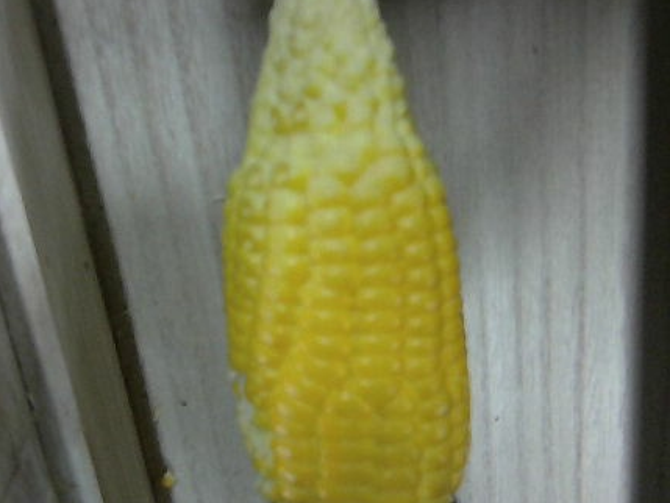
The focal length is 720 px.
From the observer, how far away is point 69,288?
15.4 centimetres

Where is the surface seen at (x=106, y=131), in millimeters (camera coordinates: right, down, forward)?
(-54, -28, 168)

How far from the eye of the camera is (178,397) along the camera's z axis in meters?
0.192

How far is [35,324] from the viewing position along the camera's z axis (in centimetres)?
14.0

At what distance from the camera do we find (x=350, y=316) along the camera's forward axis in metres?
0.119

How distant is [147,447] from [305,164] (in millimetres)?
112

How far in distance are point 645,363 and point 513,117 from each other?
0.263 ft

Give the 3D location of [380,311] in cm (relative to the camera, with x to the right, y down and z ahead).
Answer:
(0.7, 1.0, 12.0)

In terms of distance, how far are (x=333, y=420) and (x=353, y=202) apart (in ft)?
0.119

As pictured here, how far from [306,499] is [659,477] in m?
0.139

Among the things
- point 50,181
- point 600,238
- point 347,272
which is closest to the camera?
point 347,272

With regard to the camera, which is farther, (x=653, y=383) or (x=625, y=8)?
(x=653, y=383)

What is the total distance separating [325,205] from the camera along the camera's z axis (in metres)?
0.117

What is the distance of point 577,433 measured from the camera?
20.9 cm

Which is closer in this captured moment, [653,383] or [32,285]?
[32,285]

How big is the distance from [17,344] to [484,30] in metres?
0.123

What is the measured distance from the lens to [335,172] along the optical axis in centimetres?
11.7

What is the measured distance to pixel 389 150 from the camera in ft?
0.388

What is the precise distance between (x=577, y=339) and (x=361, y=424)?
10.0cm

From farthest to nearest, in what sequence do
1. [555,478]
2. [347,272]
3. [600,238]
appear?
1. [555,478]
2. [600,238]
3. [347,272]

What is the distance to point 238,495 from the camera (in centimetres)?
20.4

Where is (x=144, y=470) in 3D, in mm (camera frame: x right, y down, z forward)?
(-51, 59, 193)

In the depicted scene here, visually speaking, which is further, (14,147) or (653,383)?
(653,383)
